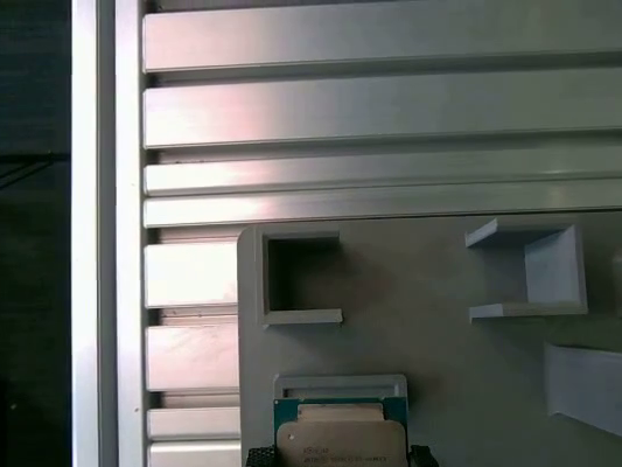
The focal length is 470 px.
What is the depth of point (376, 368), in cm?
21.3
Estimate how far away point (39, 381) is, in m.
1.052
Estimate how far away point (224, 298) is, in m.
0.224
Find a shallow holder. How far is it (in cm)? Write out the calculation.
Location: (547, 263)
Endpoints: (524, 221), (528, 315)
Span in the image = √((528 − 524)² + (315 − 221)²) = 94 px
True span ≈ 3.7 cm
Depth = focal length × true span / span in the image = 470 × 3.7 / 94 = 18.5 cm
